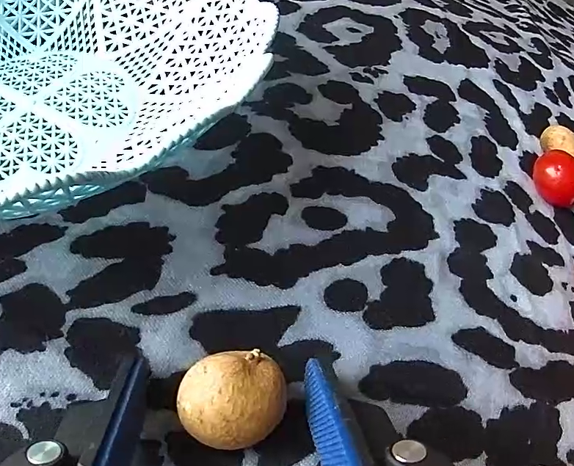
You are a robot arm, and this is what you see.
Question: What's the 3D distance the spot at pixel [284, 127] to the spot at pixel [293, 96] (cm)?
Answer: 3

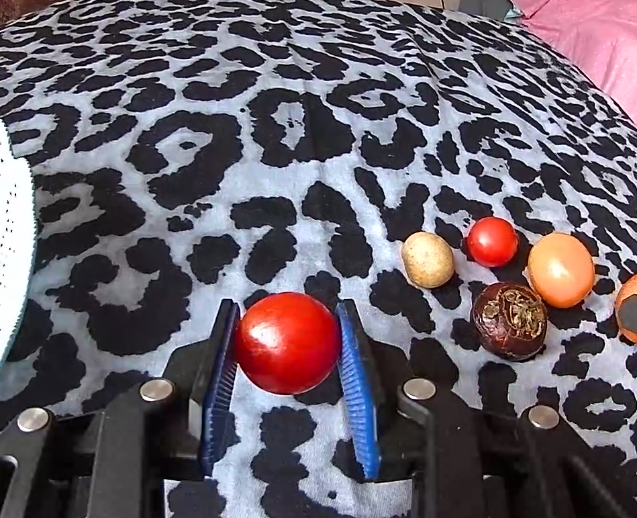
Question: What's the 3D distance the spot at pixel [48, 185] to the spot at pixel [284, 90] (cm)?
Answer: 17

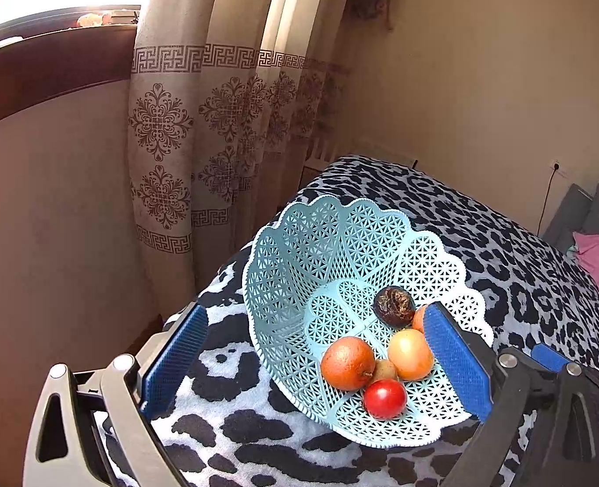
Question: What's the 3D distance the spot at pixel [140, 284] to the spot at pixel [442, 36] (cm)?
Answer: 187

